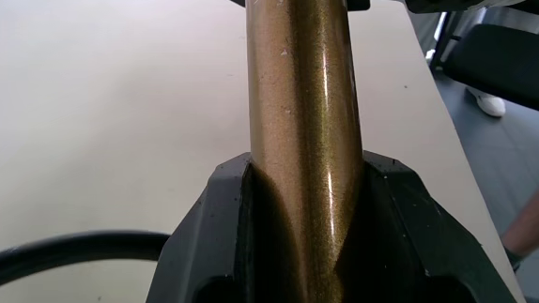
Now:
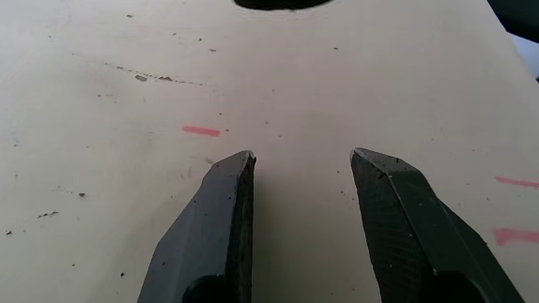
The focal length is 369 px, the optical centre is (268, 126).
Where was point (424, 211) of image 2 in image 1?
on the gripper
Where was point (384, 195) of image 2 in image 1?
on the gripper
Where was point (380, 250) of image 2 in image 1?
on the gripper
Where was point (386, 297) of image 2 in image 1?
on the gripper
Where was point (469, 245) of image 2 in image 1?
on the gripper
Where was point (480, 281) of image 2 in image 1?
on the gripper
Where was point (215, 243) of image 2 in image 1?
on the gripper
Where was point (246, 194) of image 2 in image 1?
on the gripper
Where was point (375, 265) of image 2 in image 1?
on the gripper
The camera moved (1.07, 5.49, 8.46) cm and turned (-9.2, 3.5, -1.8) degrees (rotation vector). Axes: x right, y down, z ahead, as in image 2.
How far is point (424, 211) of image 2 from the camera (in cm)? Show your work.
In image 1: it moves with the camera, so can't triangulate
Estimated depth ≈ 6.8 cm
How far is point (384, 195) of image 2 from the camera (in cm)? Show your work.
In image 1: it moves with the camera, so can't triangulate
Estimated depth ≈ 7.8 cm
